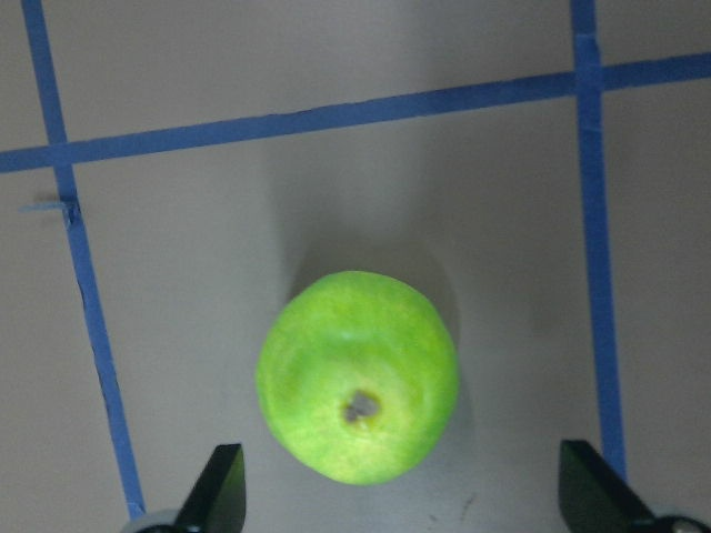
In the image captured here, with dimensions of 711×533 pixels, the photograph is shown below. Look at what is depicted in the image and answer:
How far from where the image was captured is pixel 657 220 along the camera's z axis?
21.5 cm

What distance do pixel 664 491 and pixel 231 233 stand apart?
23.1 centimetres

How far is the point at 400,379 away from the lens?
0.170 meters

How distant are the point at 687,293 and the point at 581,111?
0.295 ft

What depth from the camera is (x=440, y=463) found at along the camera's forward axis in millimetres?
244

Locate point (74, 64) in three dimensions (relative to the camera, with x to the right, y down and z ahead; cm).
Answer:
(-12.7, -9.1, 23.0)

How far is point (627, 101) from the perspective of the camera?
20.9 cm

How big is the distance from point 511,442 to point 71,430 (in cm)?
21.8

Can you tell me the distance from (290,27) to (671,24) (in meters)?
0.154

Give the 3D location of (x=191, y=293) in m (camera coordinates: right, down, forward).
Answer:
(-0.079, 0.012, 0.243)

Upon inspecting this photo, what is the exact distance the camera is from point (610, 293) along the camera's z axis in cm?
22.2

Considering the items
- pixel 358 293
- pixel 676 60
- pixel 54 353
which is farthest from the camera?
pixel 54 353

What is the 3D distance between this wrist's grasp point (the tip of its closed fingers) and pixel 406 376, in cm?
2.4

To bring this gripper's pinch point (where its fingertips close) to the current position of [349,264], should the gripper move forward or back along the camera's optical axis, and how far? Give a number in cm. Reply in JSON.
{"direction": "forward", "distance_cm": 7.2}

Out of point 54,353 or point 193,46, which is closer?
point 193,46

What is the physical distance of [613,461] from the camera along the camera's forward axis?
23.4 centimetres

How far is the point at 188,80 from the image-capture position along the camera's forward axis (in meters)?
0.226

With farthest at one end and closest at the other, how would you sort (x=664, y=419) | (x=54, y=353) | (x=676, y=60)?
(x=54, y=353) > (x=664, y=419) > (x=676, y=60)

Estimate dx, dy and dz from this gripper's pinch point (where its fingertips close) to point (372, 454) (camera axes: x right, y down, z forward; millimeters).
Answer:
(-8, 5, 13)

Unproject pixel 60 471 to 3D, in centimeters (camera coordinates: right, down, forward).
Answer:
(-15.5, 10.5, 26.7)

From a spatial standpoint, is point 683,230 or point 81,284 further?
point 81,284

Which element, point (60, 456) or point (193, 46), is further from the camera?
point (60, 456)

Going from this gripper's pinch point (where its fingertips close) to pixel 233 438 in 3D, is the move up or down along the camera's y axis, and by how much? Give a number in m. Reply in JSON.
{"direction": "down", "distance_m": 0.026}

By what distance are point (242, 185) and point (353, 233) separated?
5.4 centimetres

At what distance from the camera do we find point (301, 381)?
0.560 feet

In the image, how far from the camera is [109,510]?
0.268 m

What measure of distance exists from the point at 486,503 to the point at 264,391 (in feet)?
0.436
